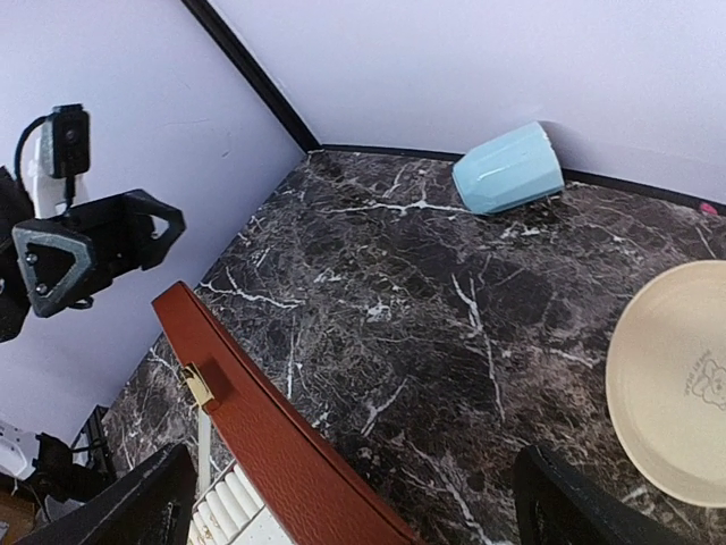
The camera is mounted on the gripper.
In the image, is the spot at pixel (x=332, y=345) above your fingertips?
Yes.
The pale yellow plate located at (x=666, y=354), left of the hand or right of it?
Right.
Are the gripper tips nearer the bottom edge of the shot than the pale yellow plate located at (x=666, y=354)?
Yes.
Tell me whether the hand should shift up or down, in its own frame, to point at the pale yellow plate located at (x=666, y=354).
Down.
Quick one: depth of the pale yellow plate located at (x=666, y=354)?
0.240 m.
